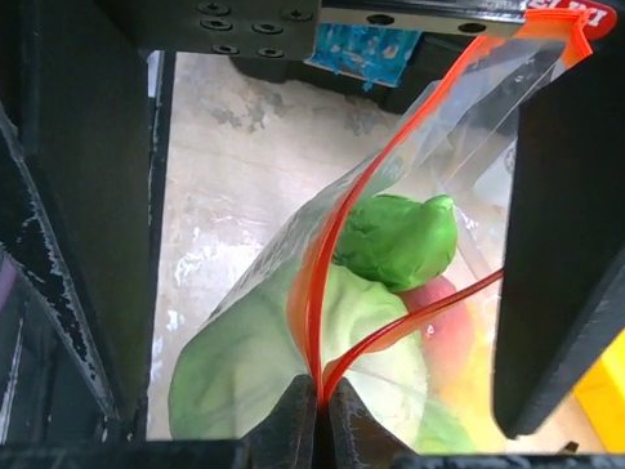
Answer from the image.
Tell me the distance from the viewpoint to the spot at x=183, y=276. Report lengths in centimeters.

36.2

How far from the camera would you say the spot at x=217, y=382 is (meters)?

0.186

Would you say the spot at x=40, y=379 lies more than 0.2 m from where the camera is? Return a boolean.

True

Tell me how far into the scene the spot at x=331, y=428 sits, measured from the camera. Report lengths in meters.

0.101

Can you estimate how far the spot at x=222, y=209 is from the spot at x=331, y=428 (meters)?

0.299

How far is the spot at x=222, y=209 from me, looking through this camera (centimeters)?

38.8

